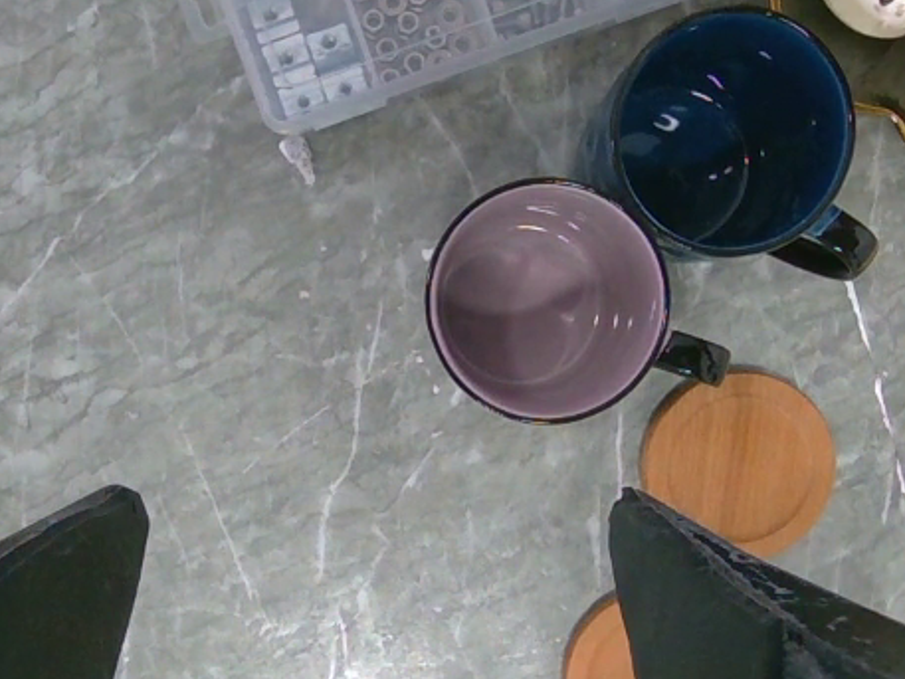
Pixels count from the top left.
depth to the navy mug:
15.0 in
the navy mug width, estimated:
3.7 in
